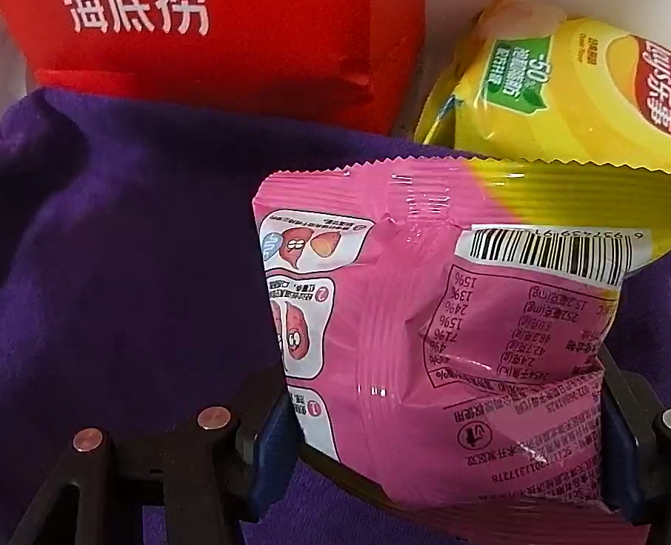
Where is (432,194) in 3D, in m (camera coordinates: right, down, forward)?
(0.019, -0.016, 0.090)

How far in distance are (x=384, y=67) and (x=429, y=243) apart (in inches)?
4.43

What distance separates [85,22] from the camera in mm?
174

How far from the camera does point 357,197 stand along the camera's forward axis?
10.0cm

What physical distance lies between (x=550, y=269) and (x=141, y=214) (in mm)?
191

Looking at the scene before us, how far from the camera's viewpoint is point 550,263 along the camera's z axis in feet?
0.245

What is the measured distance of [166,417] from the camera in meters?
0.165

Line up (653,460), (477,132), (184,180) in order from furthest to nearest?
(184,180)
(477,132)
(653,460)

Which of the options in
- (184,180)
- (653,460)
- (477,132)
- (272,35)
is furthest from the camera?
(184,180)

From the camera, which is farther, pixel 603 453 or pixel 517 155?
pixel 517 155

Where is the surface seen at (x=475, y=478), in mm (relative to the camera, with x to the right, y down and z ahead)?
(22, 36, 70)

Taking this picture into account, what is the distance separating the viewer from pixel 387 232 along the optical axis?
0.298 ft

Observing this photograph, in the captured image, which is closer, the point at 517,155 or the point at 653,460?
the point at 653,460

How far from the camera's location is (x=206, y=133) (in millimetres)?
198

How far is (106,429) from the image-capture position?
0.542 feet

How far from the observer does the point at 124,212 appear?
212 mm

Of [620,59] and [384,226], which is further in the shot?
[620,59]

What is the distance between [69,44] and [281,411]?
0.726 feet

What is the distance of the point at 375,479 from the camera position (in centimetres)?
7.6

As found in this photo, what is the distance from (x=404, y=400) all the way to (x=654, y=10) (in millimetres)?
245

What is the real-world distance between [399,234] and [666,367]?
110 millimetres

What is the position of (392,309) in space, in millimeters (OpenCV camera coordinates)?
(10, 7, 82)

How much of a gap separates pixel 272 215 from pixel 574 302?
0.231ft
